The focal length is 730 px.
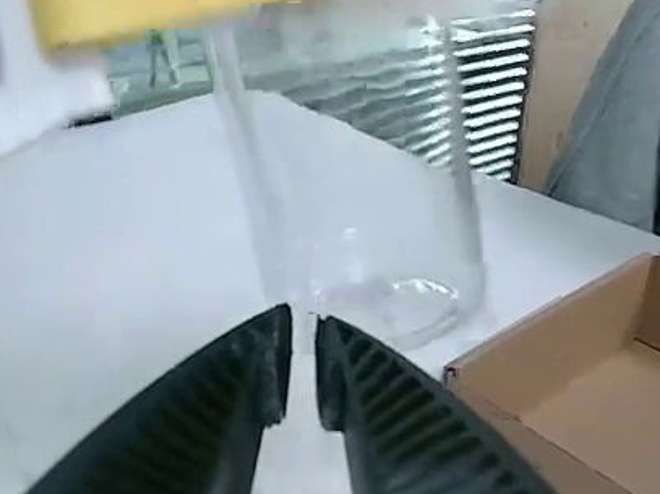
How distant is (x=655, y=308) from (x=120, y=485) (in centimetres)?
33.7

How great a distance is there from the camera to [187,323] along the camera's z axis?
39.9cm

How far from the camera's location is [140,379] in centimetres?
35.5

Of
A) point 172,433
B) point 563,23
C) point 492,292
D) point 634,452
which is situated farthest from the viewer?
point 563,23

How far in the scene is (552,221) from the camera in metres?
0.544

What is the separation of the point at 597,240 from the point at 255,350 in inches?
17.47

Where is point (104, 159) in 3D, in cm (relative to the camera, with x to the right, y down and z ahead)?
(-18.6, -7.2, 60.7)

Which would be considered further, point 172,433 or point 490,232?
point 490,232

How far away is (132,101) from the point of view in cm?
75.5

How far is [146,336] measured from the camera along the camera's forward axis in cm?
38.8

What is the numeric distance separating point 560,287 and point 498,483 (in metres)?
0.387

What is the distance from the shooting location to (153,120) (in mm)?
698

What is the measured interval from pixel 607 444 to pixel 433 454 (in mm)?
261

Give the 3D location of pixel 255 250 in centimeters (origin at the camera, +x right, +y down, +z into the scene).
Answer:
(-4.9, 0.2, 47.8)

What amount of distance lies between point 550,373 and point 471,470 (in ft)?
0.878

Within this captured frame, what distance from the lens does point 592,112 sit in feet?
1.750

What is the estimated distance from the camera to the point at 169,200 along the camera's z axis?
1.781 ft

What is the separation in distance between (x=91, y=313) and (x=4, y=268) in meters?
0.078

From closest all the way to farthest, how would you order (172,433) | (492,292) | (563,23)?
(172,433)
(492,292)
(563,23)

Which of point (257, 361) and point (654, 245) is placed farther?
point (654, 245)

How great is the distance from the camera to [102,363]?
364 millimetres

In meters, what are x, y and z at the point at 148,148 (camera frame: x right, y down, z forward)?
(-0.157, -0.086, 0.636)

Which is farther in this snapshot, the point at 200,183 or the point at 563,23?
the point at 563,23
